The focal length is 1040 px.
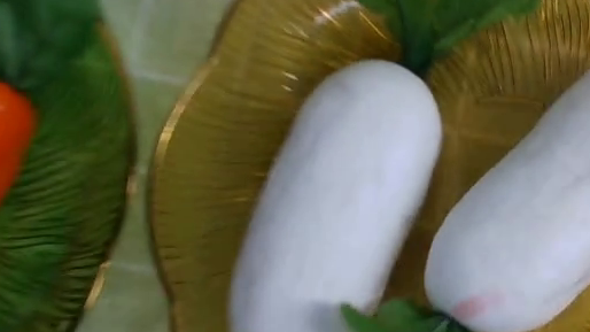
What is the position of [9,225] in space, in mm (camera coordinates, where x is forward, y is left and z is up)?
(445, 112, -24)

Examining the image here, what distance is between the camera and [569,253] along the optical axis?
1.070ft

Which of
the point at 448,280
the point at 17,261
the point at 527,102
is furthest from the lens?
the point at 17,261

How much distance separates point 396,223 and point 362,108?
4.1 cm

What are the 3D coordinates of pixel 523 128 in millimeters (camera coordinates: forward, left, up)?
(385, -86, 15)

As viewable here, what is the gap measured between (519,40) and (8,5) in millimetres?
190

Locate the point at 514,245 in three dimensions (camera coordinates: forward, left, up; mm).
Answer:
(328, -70, -25)

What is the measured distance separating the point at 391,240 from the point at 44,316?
0.140 metres

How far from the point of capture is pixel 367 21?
397mm

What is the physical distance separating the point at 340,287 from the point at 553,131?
3.53 inches

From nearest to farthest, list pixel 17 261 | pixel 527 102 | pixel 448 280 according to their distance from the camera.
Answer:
pixel 448 280 < pixel 527 102 < pixel 17 261

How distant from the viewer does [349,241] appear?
1.160ft

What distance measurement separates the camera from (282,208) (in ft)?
1.175

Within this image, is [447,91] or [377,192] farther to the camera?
[447,91]

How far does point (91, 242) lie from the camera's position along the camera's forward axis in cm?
40.4

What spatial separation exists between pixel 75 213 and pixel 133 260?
0.093ft

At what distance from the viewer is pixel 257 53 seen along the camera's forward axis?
1.305 feet

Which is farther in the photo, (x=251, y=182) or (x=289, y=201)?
(x=251, y=182)

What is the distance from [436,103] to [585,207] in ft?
0.301

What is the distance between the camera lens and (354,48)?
40.1 centimetres

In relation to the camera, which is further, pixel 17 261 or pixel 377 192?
pixel 17 261

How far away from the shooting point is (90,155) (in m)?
0.421

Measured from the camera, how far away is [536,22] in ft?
1.243
